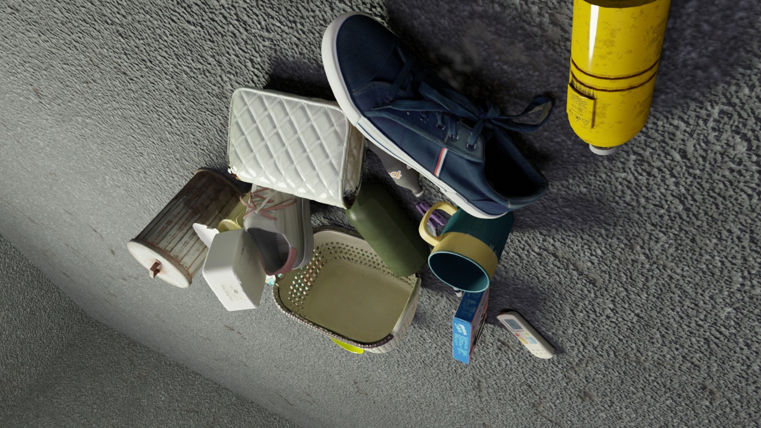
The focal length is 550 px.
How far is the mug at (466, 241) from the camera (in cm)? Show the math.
Endpoints: (419, 227), (512, 227)
True size ≈ 12.2 cm
Size in pixels = 512 − 419 = 93 px
Distance = focal length × true size ÷ size in pixels = 550 × 12.2 ÷ 93 = 72.2 cm
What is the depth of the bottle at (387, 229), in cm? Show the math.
Endpoints: (358, 193), (421, 270)
True size ≈ 14.8 cm
Size in pixels = √((421 − 358)² + (270 − 193)²) = 99 px
Distance = focal length × true size ÷ size in pixels = 550 × 14.8 ÷ 99 = 82.2 cm
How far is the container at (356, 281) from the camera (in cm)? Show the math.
Endpoints: (278, 276), (399, 343)
True size ≈ 24.0 cm
Size in pixels = √((399 − 278)² + (343 − 276)²) = 138 px
Distance = focal length × true size ÷ size in pixels = 550 × 24.0 ÷ 138 = 95.7 cm
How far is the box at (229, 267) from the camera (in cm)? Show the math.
Endpoints: (215, 228), (231, 311)
True size ≈ 13.9 cm
Size in pixels = √((231 − 215)² + (311 − 228)²) = 85 px
Distance = focal length × true size ÷ size in pixels = 550 × 13.9 ÷ 85 = 89.9 cm
